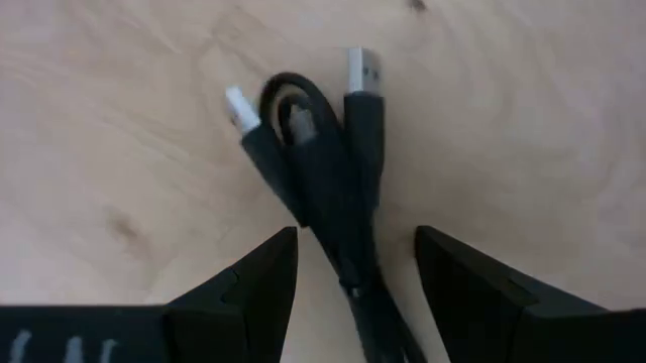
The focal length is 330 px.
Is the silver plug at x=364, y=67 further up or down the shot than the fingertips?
In the shot, the silver plug at x=364, y=67 appears further up.
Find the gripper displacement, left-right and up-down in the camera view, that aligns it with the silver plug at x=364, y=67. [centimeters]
About 0.2 cm right and 5.4 cm up.
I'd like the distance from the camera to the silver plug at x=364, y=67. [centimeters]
It's 9.7 cm away.
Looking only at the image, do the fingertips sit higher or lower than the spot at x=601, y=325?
The fingertips are higher in the image.
